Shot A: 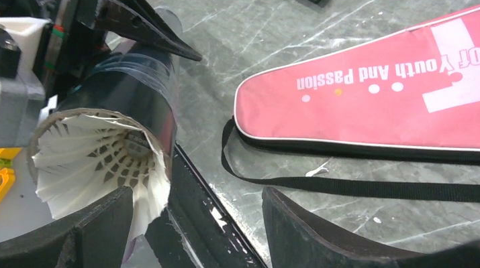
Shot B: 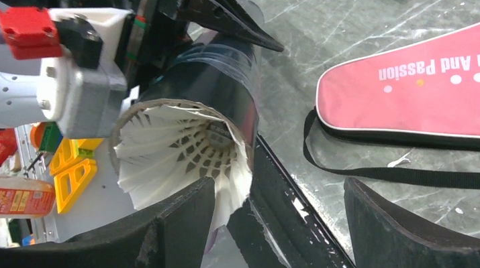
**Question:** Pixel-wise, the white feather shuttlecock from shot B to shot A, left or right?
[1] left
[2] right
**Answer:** [1]

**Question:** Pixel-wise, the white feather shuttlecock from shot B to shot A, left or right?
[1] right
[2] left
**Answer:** [2]

